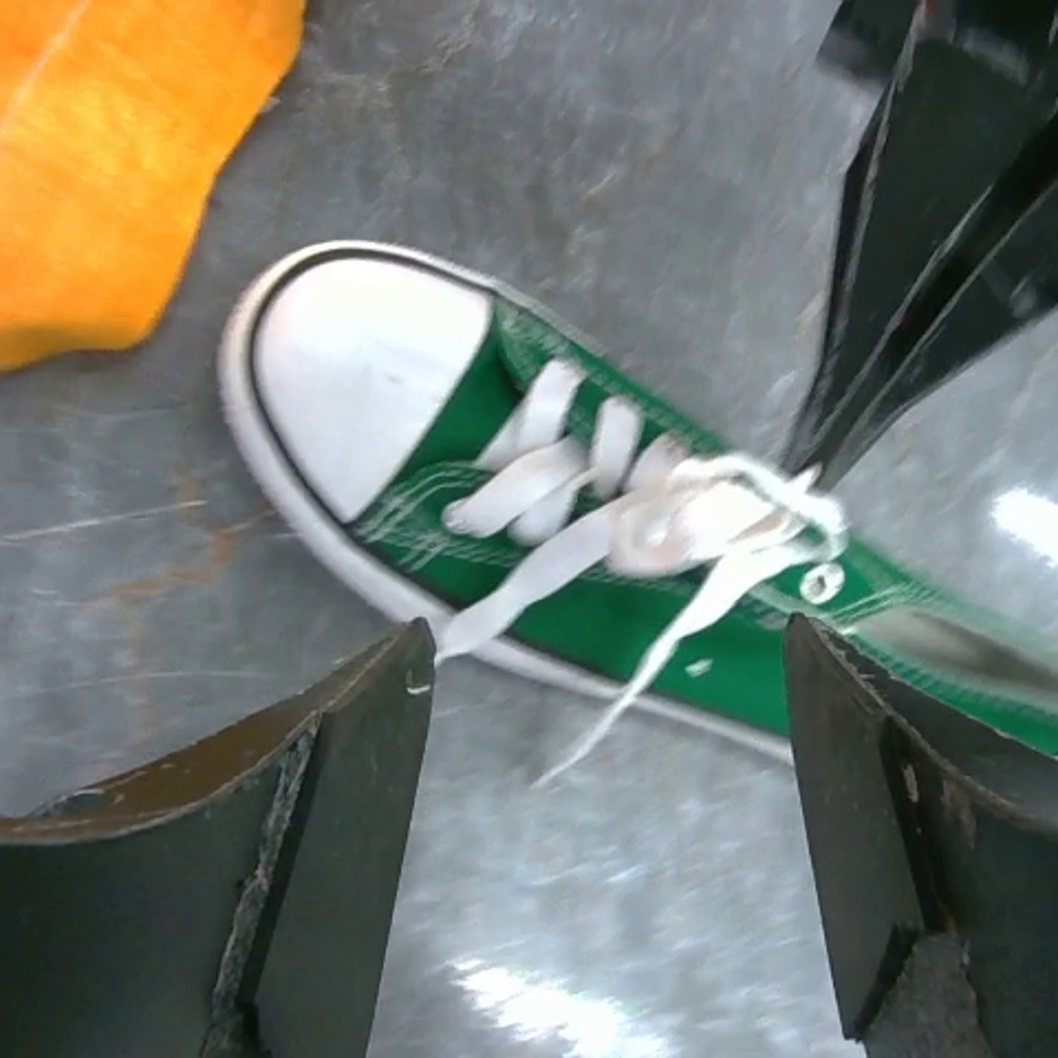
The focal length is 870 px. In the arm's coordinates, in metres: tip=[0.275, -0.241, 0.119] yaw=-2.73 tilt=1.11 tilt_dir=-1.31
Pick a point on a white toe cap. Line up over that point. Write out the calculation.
White toe cap: at (366, 342)
Spot straight below the gripper: (512, 669)
Offset right in the image ~ -0.043 m
Offset up in the image ~ 0.078 m
Image right, in the arm's axes = (cos(yaw), sin(yaw)) = (cos(-2.73), sin(-2.73)) = (-0.916, -0.400)
Image up, in the arm's axes = (-sin(yaw), cos(yaw)) = (0.400, -0.916)
Move = offset right * image right + offset up * image up = -0.043 * (-0.916, -0.400) + 0.078 * (0.400, -0.916) = (0.071, -0.054) m
New position = tip + move = (0.275, -0.241) + (0.071, -0.054) = (0.346, -0.295) m
Length of the move = sqrt(0.071**2 + (-0.054)**2) = 0.089 m
Lined up before moving (within 0.02 m)? 0.089 >= 0.02, so no
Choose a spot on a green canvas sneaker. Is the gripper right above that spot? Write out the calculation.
Green canvas sneaker: at (479, 474)
Spot straight below the gripper: (512, 669)
Offset right in the image ~ -0.014 m
Offset up in the image ~ 0.045 m
Image right, in the arm's axes = (cos(yaw), sin(yaw)) = (cos(-2.73), sin(-2.73)) = (-0.916, -0.400)
Image up, in the arm's axes = (-sin(yaw), cos(yaw)) = (0.400, -0.916)
Move = offset right * image right + offset up * image up = -0.014 * (-0.916, -0.400) + 0.045 * (0.400, -0.916) = (0.031, -0.036) m
New position = tip + move = (0.275, -0.241) + (0.031, -0.036) = (0.306, -0.277) m
Length of the move = sqrt(0.031**2 + (-0.036)**2) = 0.048 m
Lined up (within 0.02 m)? 0.048 >= 0.02, so no
